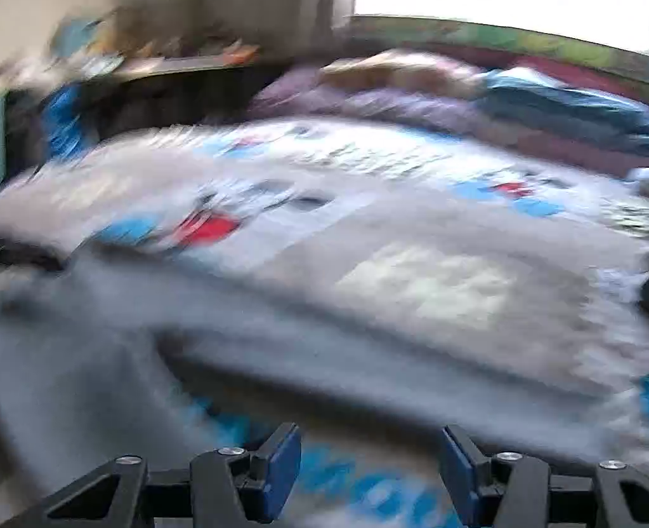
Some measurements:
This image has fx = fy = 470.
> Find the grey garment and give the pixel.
(x=262, y=338)
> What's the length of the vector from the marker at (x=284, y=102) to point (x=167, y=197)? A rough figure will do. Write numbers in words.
not in frame
